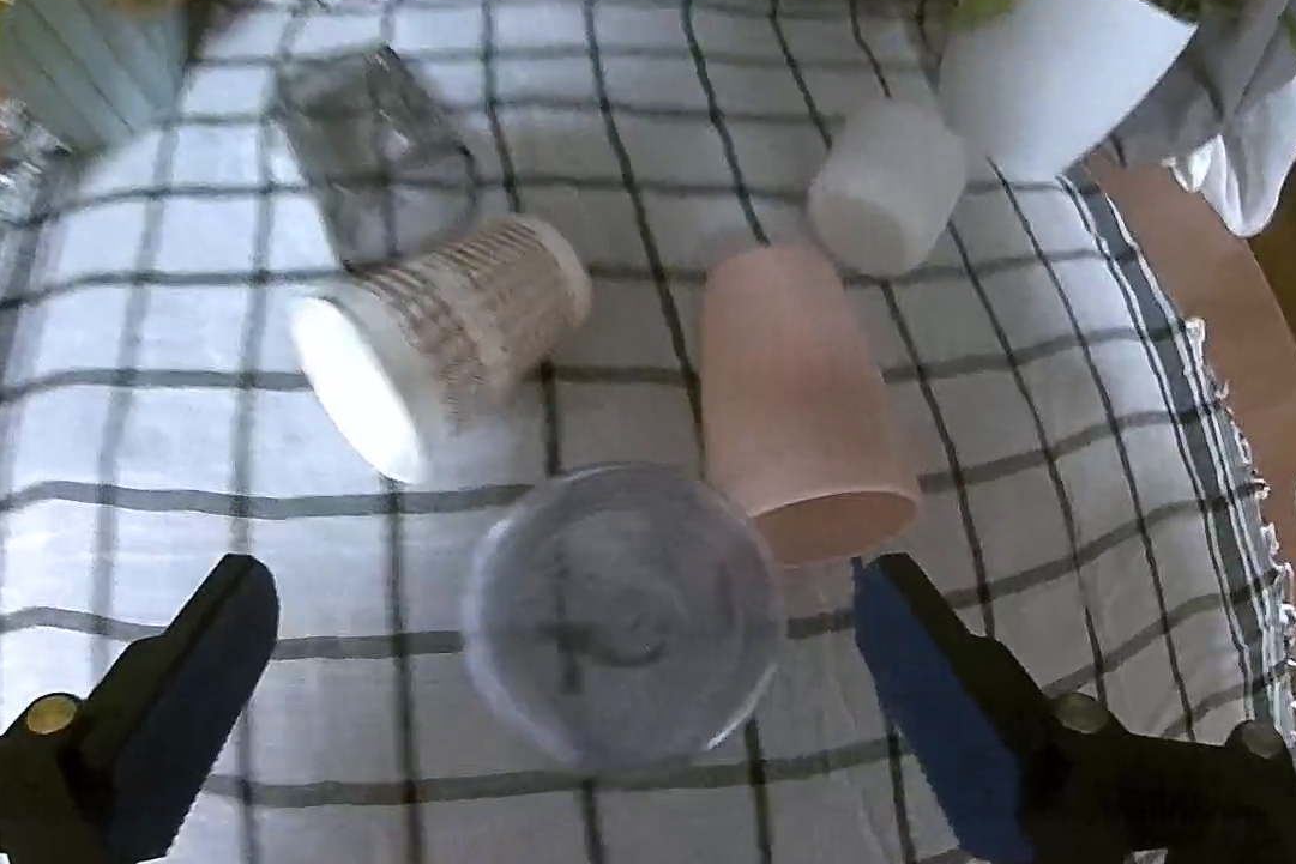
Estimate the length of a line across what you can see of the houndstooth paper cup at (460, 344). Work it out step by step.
Actual size ≈ 6.0 cm
Endpoints: (386, 267), (510, 395)
Size in pixels = √((510 - 386)² + (395 - 267)²) = 178 px
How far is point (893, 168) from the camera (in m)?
0.29
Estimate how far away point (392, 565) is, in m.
0.25
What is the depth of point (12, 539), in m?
0.24
